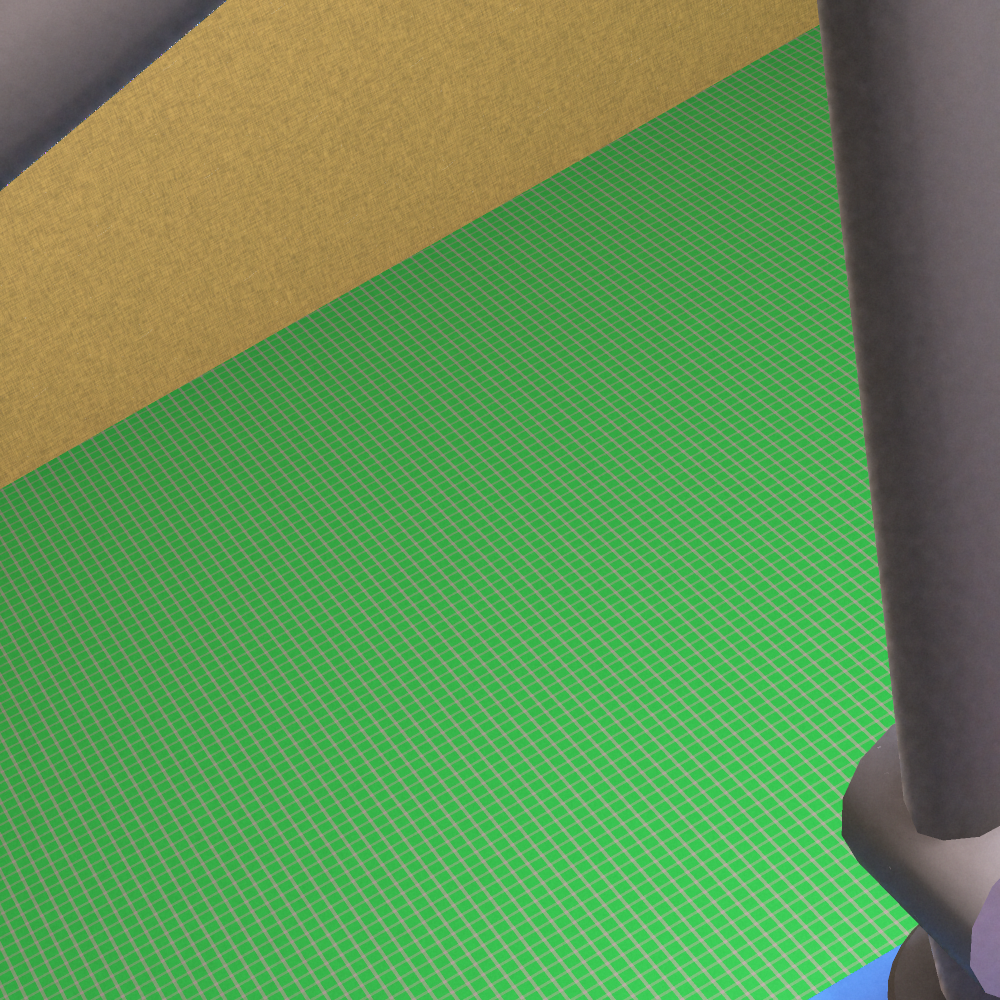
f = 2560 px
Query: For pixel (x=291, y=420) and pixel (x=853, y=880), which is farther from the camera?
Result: pixel (x=291, y=420)
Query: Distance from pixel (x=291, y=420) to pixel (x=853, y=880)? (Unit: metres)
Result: 1.22
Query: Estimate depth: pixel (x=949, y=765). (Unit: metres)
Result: 1.12
